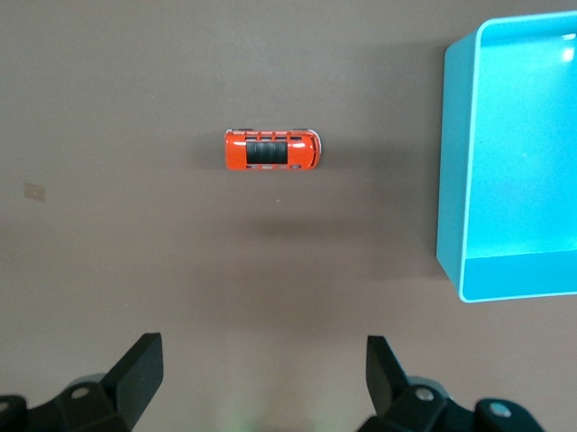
- how much behind the surface at (279, 15) is the surface at (539, 356)
(Unit: cm) A rough figure will do.
- 16 centimetres.
- Identify the one closer to the camera: the surface at (341, 210) or the surface at (289, 158).
- The surface at (289, 158).
- how far is it the surface at (467, 72) to the surface at (279, 15)
(Unit: cm) A rough figure will do.
- 23 centimetres.
- Please tell me whether the surface at (164, 184) or the surface at (467, 72) is farther from the camera.
- The surface at (164, 184).
- Please tell me the depth of the surface at (524, 244) as seen from the camera. (Unit: cm) A rough figure will do.
- 52 centimetres.
